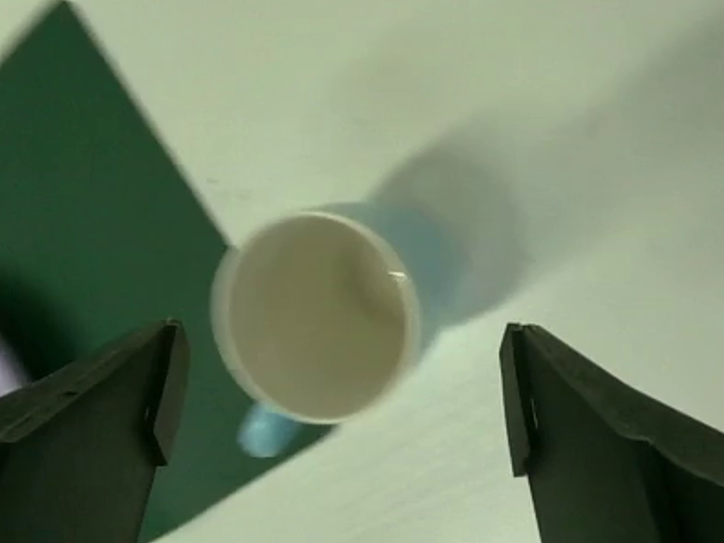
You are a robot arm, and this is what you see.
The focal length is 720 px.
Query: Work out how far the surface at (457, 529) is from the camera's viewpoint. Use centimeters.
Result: roughly 37.7 cm
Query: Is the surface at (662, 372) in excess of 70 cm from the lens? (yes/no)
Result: no
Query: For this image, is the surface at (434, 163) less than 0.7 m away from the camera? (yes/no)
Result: yes
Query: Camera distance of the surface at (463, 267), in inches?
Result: roughly 13.9 in
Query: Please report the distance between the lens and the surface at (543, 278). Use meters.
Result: roughly 0.340 m
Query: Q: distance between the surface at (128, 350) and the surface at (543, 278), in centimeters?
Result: roughly 24.8 cm
